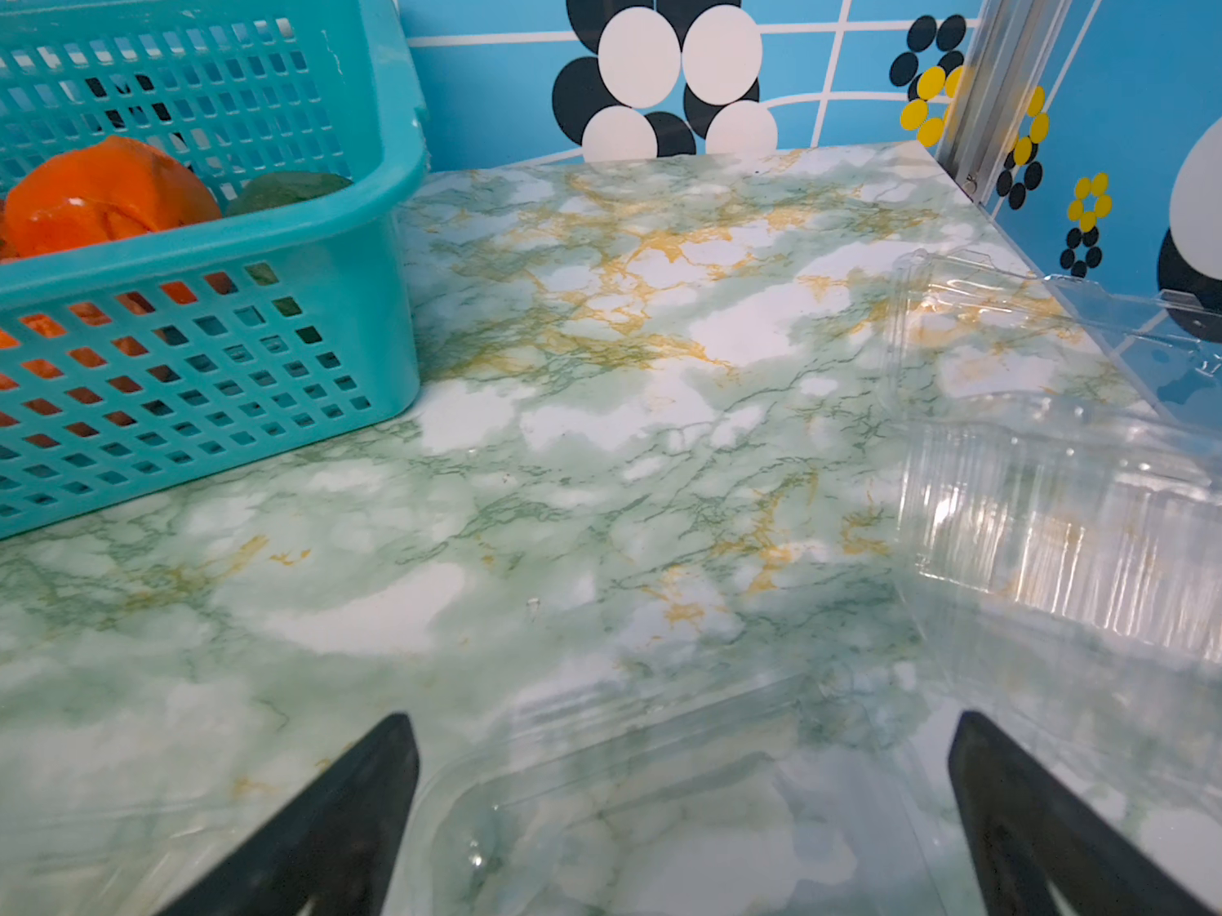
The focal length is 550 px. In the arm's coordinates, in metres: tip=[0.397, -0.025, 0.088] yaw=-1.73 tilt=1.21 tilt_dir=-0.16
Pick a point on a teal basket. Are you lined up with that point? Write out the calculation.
Teal basket: at (64, 383)
Where the gripper would land, going straight down: (664, 829)
Gap right in the picture ≈ -0.186 m
Gap up in the picture ≈ 0.094 m
Picture right, in the arm's axes = (cos(yaw), sin(yaw)) = (cos(-1.73), sin(-1.73)) = (-0.159, -0.987)
Picture up, in the arm's axes = (-sin(yaw), cos(yaw)) = (0.987, -0.159)
Move = gap right * picture right + gap up * picture up = -0.186 * (-0.159, -0.987) + 0.094 * (0.987, -0.159) = (0.122, 0.169) m
Target = tip + move = (0.397, -0.025) + (0.122, 0.169) = (0.519, 0.144) m
Length of the move = sqrt(0.122^2 + 0.169^2) = 0.208 m
Lined up (within 0.02 m)? 0.208 >= 0.02, so no
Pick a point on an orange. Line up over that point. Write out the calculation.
Orange: at (108, 192)
Where the gripper would land, going straight down: (664, 829)
Gap right in the picture ≈ -0.246 m
Gap up in the picture ≈ 0.203 m
Picture right, in the arm's axes = (cos(yaw), sin(yaw)) = (cos(-1.73), sin(-1.73)) = (-0.159, -0.987)
Picture up, in the arm's axes = (-sin(yaw), cos(yaw)) = (0.987, -0.159)
Move = gap right * picture right + gap up * picture up = -0.246 * (-0.159, -0.987) + 0.203 * (0.987, -0.159) = (0.239, 0.211) m
Target = tip + move = (0.397, -0.025) + (0.239, 0.211) = (0.636, 0.186) m
Length of the move = sqrt(0.239^2 + 0.211^2) = 0.319 m
Lined up before the move (within 0.02 m)? 0.319 >= 0.02, so no
